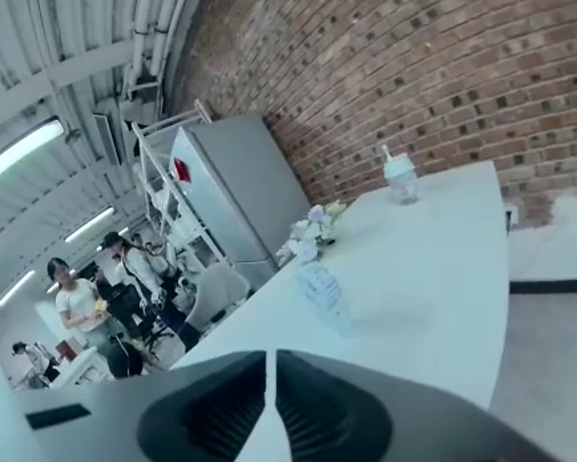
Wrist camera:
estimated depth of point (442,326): 23 cm
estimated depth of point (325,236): 58 cm
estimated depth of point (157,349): 226 cm
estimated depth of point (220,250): 148 cm
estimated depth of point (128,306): 209 cm
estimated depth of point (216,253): 147 cm
